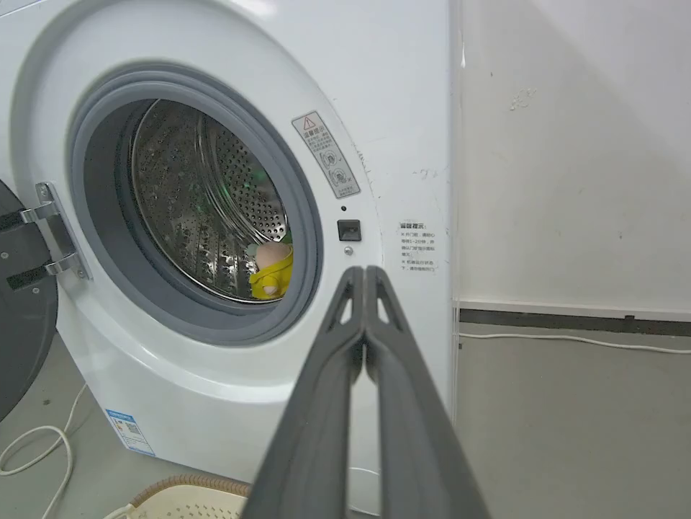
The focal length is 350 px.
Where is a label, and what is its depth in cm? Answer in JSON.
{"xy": [311, 127], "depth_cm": 31.3}
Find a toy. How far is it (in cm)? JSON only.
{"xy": [269, 280], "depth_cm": 61.3}
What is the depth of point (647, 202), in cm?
70.1
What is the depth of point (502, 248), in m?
0.836
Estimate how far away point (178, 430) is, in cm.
57.9
